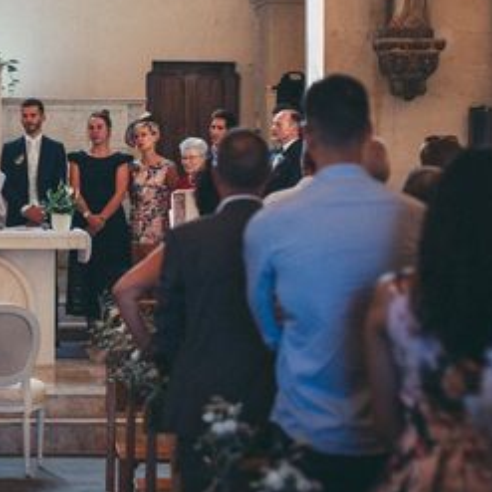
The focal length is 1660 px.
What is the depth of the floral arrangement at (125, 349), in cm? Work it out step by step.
Opposite edges: (96, 322), (153, 398)
Physical size ≈ 35.4 cm
Size in pixels = √((153 − 96)² + (398 − 322)²) = 95 px
Depth = focal length × physical size / size in pixels = 1660 × 35.4 / 95 = 618.6 cm
